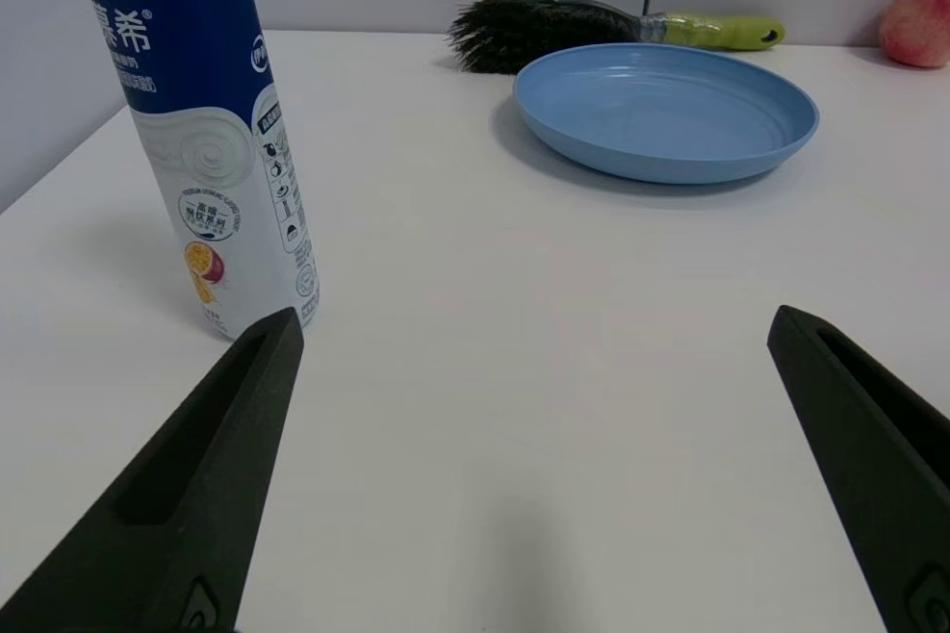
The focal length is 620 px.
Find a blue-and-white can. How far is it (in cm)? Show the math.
Pixel: (209, 164)
Edges: (154, 174), (287, 140)
Size in pixels = √((287 - 154)² + (174 - 140)²) = 137 px
Actual size ≈ 4.7 cm
Distance from the camera = focal length · actual size / size in pixels = 620 · 4.7 / 137 = 21.3 cm
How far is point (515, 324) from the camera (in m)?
0.278
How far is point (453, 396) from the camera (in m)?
0.245
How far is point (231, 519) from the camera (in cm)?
8.3
